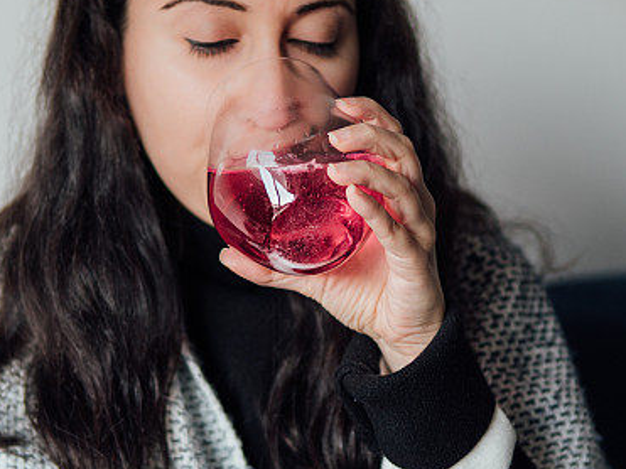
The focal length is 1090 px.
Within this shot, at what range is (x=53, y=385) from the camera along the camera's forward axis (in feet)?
3.45

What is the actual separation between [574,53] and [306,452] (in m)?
1.01

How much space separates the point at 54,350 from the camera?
1.07 metres

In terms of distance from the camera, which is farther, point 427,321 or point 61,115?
point 61,115

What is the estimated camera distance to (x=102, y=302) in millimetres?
1095

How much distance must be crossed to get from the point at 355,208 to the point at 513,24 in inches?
42.0

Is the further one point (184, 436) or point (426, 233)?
point (184, 436)

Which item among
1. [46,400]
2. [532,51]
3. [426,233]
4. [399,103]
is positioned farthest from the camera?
[532,51]

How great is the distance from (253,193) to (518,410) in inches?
19.2

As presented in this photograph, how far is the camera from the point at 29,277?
110 cm

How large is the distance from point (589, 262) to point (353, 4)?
1015 mm

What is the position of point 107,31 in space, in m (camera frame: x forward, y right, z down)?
(1.11, -0.21, -0.20)

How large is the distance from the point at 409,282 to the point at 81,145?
423 millimetres

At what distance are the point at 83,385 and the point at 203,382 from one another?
4.6 inches

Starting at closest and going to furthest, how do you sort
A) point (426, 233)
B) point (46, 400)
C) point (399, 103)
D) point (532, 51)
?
point (426, 233), point (46, 400), point (399, 103), point (532, 51)

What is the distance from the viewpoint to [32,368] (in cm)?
107

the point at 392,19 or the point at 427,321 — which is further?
the point at 392,19

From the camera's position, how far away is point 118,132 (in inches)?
44.4

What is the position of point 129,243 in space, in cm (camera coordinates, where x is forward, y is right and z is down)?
(113, -19, 1)

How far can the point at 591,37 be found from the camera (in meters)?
1.84

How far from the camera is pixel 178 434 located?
106cm

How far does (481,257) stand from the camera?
1.23m

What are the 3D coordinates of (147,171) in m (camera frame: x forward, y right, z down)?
(1.16, -0.17, -0.07)
